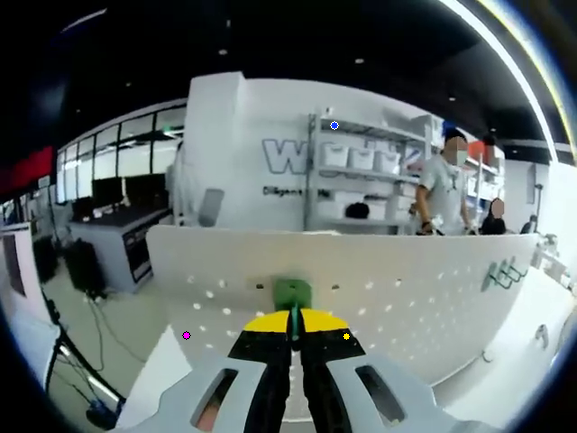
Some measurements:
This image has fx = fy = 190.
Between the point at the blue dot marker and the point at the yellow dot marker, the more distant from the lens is the point at the blue dot marker.
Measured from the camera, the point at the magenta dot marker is 0.14 m away.
